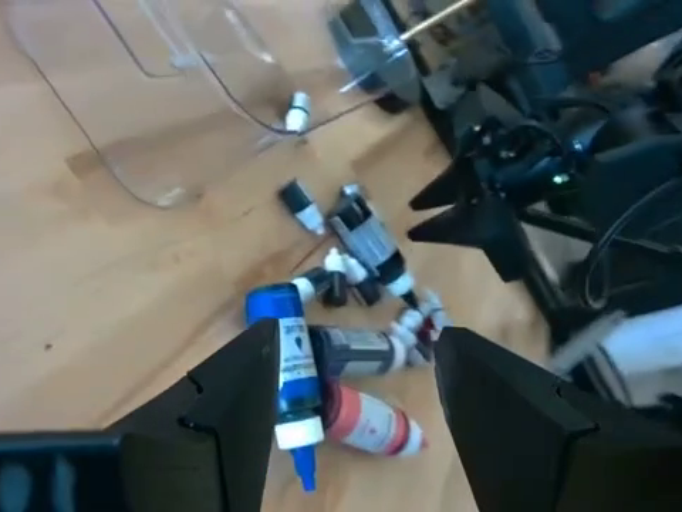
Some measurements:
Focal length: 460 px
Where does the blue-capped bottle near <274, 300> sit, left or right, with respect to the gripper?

left

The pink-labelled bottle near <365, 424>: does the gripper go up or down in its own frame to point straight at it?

down

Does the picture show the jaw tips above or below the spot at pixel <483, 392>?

above

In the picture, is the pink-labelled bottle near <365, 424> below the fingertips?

yes

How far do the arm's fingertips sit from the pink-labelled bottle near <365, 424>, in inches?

about 6.4in

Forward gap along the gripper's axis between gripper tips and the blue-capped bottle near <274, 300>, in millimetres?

about 128mm

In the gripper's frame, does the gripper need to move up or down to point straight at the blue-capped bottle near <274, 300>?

down

